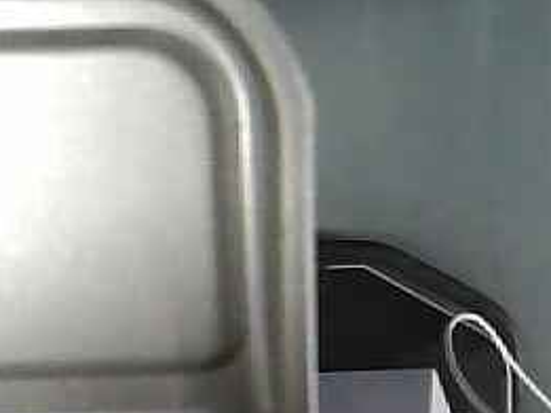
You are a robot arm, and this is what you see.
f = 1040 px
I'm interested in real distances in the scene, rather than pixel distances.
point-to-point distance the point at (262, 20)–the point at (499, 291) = 93.4 cm.
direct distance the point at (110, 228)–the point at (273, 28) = 3.3 cm.
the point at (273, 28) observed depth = 11.9 cm.
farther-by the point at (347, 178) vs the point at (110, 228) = 92.3 cm.
